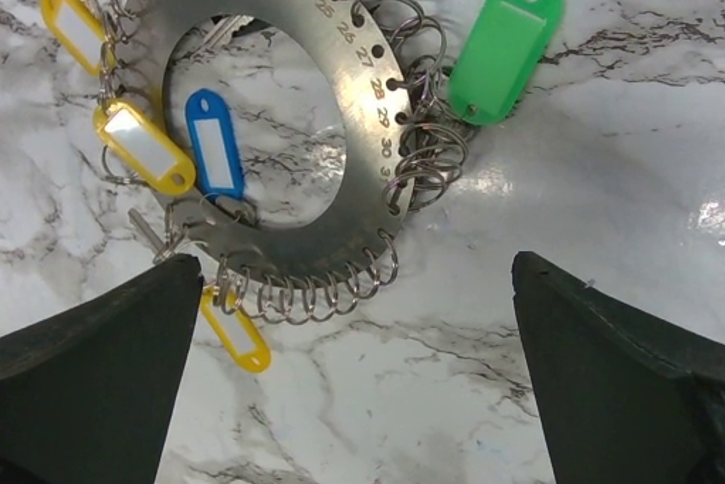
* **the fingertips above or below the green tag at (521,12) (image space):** below
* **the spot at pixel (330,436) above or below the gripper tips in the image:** below
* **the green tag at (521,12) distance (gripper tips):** 9.0 cm
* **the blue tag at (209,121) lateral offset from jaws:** 6.1 cm left
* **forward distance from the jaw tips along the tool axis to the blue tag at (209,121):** 8.8 cm
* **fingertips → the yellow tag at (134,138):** 13.0 cm
